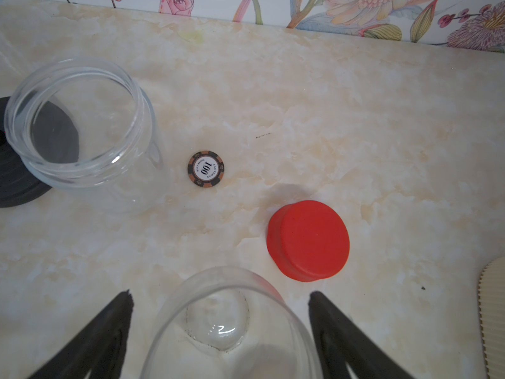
forward gap from the fingertips along the gripper's axis to the upright empty jar located at column 227, row 331:
4.8 cm
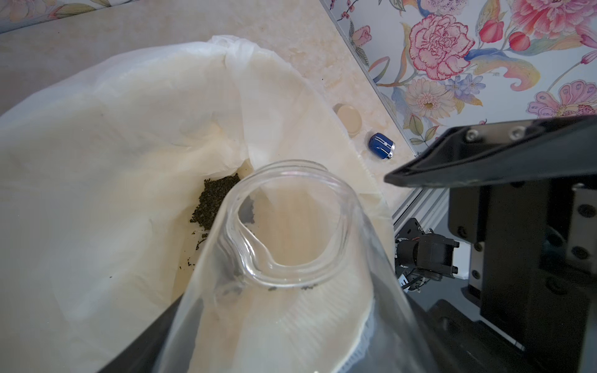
forward gap from the fingertips along the gripper's axis to the liner located at column 113, row 129:
9.5 cm
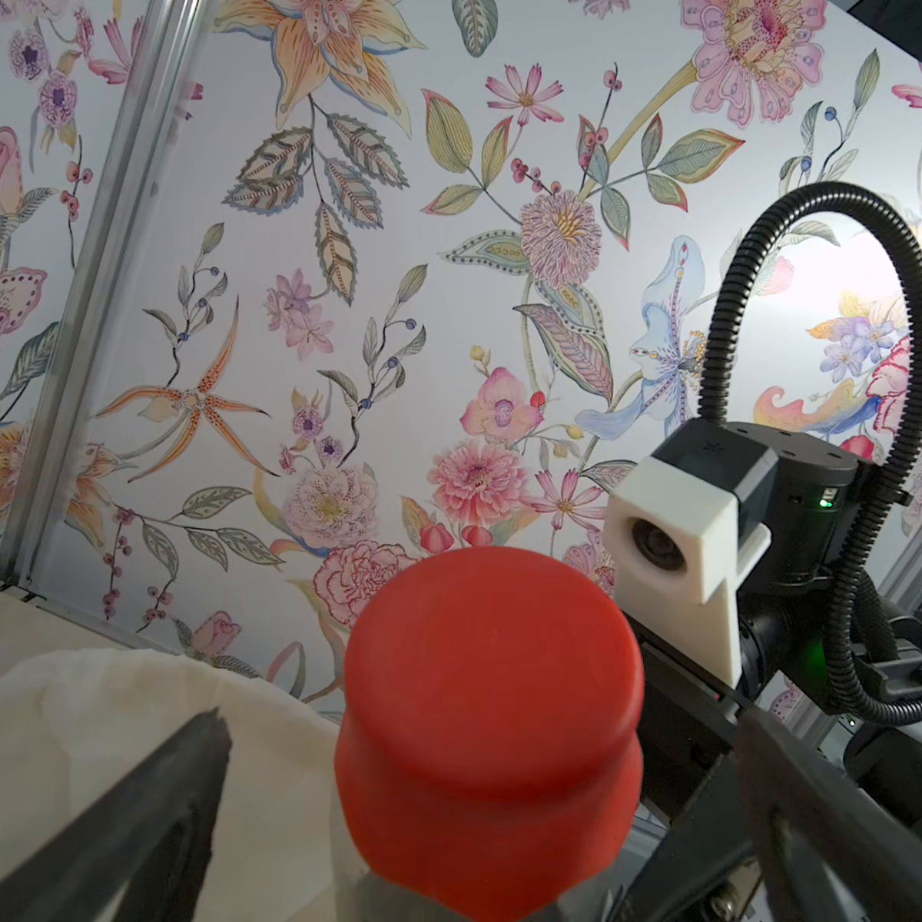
forward gap from the fingertips along the gripper's axis to the cap located at column 492, row 662:
1.1 cm
